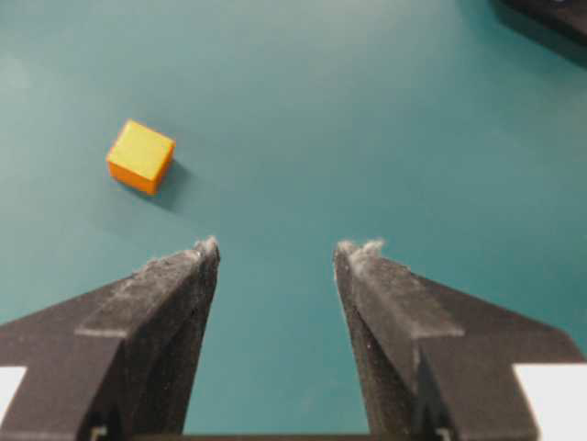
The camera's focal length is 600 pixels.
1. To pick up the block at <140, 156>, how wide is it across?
Approx. 3.1 centimetres.
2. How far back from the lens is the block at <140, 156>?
Approx. 30.0 centimetres.
